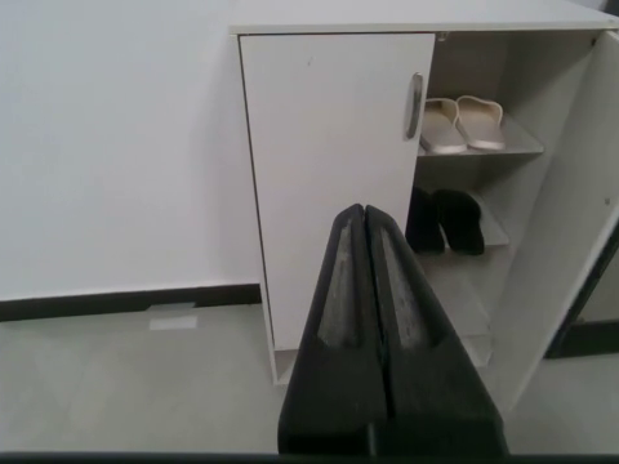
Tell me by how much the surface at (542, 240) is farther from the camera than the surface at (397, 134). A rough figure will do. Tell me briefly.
The depth of the surface at (542, 240) exceeds that of the surface at (397, 134) by 3 in.
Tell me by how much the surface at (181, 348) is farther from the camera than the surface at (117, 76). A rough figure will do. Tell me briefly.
The depth of the surface at (181, 348) exceeds that of the surface at (117, 76) by 9 in.
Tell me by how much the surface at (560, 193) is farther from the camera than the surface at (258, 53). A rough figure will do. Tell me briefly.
The depth of the surface at (560, 193) exceeds that of the surface at (258, 53) by 5 in.
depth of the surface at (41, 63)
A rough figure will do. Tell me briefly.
The distance from the camera to the surface at (41, 63) is 27 in.
